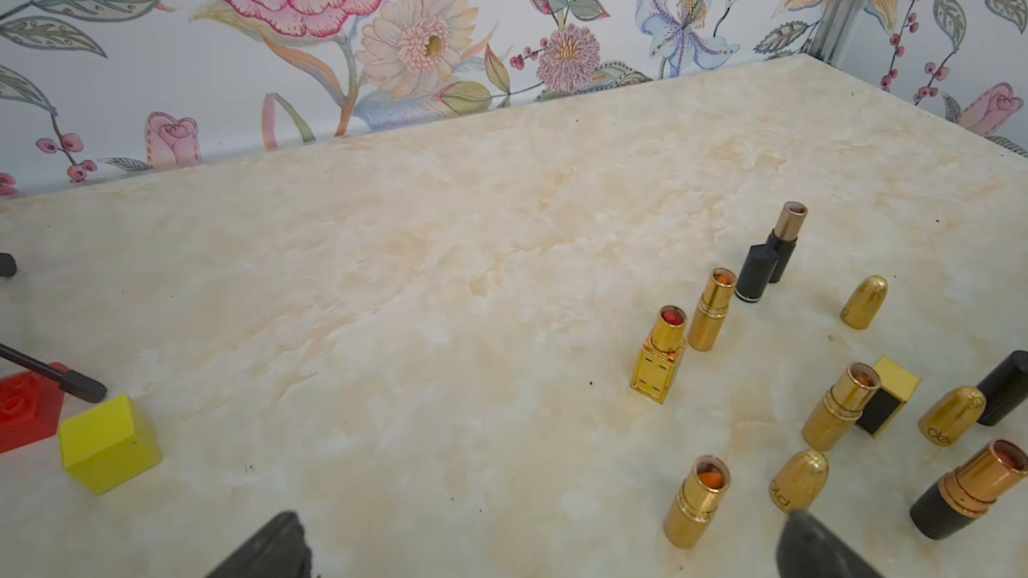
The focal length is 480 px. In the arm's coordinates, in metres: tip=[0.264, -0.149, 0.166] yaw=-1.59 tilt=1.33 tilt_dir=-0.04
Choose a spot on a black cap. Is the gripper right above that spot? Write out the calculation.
Black cap: pixel (1012, 381)
Going straight down, the gripper lands: below the image
Error right in the image ≈ 0.284 m
Error up in the image ≈ 0.133 m
Image right, in the arm's axes = (cos(yaw), sin(yaw)) = (cos(-1.59), sin(-1.59)) = (-0.019, -1.000)
Image up, in the arm's axes = (-sin(yaw), cos(yaw)) = (1.000, -0.019)
Move = error right × image right + error up × image up = 0.284 × (-0.019, -1.000) + 0.133 × (1.000, -0.019) = (0.128, -0.287) m
Target = tip + move = (0.264, -0.149) + (0.128, -0.287) = (0.392, -0.436) m
Length of the move = √(0.128² + (-0.287)²) = 0.314 m
Lined up (within 0.02 m)? 0.314 ≥ 0.02, so no
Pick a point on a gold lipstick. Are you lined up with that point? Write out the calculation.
Gold lipstick: pixel (710, 312)
Going straight down, the gripper lands: below the image
Error right in the image ≈ 0.117 m
Error up in the image ≈ 0.182 m
Image right, in the arm's axes = (cos(yaw), sin(yaw)) = (cos(-1.59), sin(-1.59)) = (-0.019, -1.000)
Image up, in the arm's axes = (-sin(yaw), cos(yaw)) = (1.000, -0.019)
Move = error right × image right + error up × image up = 0.117 × (-0.019, -1.000) + 0.182 × (1.000, -0.019) = (0.180, -0.120) m
Target = tip + move = (0.264, -0.149) + (0.180, -0.120) = (0.444, -0.269) m
Length of the move = √(0.180² + (-0.120)²) = 0.216 m
Lined up (within 0.02 m)? 0.216 ≥ 0.02, so no
